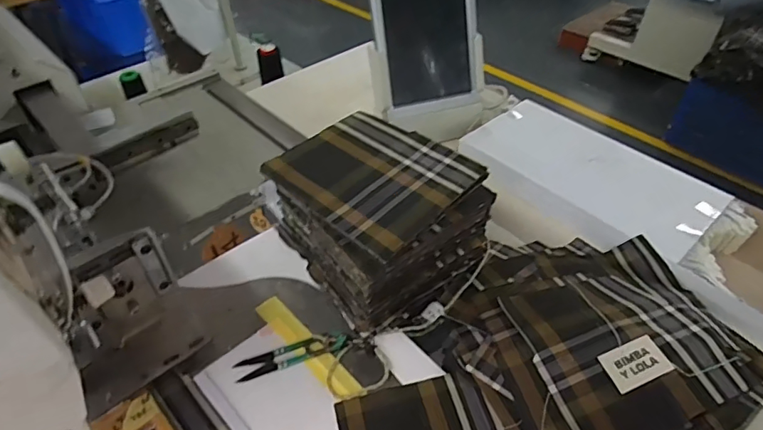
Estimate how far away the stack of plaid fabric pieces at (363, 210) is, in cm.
52.0
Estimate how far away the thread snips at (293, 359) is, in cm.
46.8
